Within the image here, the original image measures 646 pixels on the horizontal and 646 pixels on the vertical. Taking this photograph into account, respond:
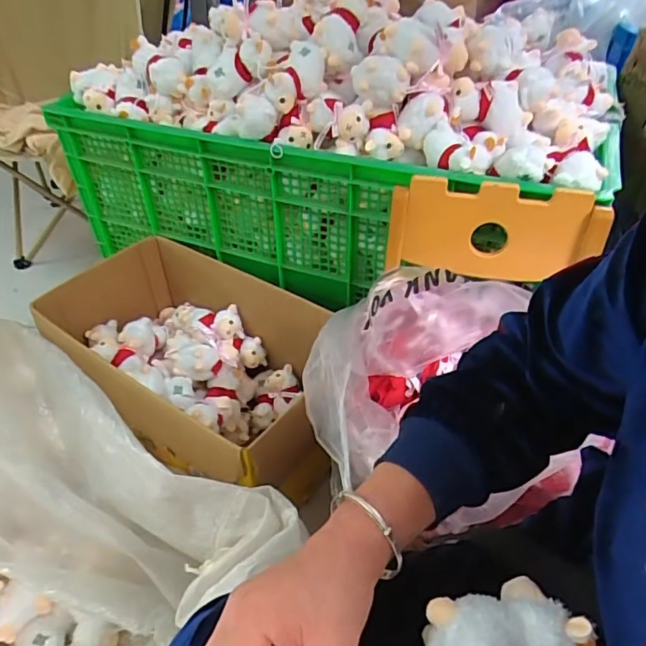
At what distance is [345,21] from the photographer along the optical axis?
0.799m

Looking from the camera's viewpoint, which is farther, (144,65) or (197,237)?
(197,237)

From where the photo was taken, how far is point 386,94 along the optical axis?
0.763 metres

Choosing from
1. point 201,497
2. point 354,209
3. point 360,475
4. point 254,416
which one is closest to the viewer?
point 201,497

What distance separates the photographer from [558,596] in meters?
0.352

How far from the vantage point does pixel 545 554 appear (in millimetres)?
400

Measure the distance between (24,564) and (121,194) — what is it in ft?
2.224

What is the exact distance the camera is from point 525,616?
337 millimetres

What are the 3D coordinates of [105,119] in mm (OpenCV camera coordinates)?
(-386, -361, 894)

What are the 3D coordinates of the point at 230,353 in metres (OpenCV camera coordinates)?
(-0.176, 0.057, 0.973)

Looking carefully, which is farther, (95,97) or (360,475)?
(95,97)

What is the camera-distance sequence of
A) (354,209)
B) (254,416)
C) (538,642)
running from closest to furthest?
1. (538,642)
2. (354,209)
3. (254,416)

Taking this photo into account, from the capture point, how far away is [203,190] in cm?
93.8

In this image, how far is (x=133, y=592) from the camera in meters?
0.723

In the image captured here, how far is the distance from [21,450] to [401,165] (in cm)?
70.2

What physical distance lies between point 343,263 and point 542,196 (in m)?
0.352

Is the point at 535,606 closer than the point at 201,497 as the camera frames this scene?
Yes

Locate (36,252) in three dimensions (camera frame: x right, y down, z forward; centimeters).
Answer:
(-80.6, -20.1, 143.0)

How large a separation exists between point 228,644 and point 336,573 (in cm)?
7.2

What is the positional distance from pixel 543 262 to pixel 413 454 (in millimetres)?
441

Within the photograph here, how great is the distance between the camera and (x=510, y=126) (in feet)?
2.571

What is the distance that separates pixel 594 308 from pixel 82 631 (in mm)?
787

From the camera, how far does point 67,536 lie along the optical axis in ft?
2.521
